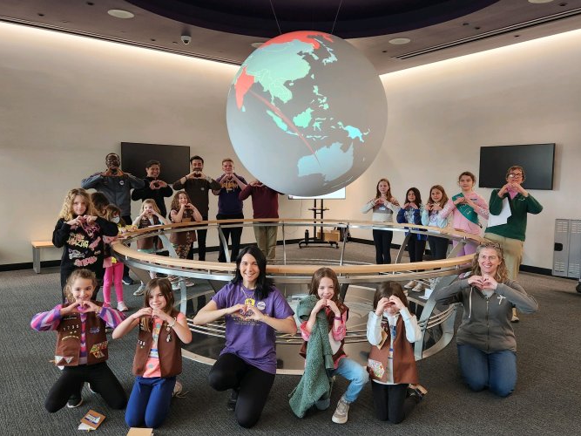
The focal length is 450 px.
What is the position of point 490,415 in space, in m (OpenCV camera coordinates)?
(1.43, 1.40, 3.14)

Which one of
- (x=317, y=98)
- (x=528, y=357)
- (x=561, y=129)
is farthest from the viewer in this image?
(x=561, y=129)

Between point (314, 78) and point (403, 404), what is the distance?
2.32 metres

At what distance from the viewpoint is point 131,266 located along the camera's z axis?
360 centimetres

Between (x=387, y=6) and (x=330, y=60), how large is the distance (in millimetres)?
4264

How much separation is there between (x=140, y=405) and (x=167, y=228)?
242 cm

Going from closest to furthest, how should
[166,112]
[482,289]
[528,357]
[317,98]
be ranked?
1. [317,98]
2. [482,289]
3. [528,357]
4. [166,112]

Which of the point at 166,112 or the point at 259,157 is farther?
the point at 166,112

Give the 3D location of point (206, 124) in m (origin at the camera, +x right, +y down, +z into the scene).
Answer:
(-1.89, -2.10, 10.05)

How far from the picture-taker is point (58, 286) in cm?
703

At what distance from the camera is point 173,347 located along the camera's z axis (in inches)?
121

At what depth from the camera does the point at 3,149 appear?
783cm

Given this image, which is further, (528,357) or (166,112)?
(166,112)

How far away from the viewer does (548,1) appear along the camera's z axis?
5.67 metres

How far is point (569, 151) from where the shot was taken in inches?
302

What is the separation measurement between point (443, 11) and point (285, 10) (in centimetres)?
232

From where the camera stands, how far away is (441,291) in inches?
144

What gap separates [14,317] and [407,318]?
4.65 m

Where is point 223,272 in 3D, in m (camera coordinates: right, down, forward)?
(-0.49, 0.40, 3.28)

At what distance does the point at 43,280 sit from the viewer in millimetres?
7348

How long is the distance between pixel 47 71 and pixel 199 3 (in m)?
3.30

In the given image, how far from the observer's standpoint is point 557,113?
307 inches

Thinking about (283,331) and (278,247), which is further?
(278,247)
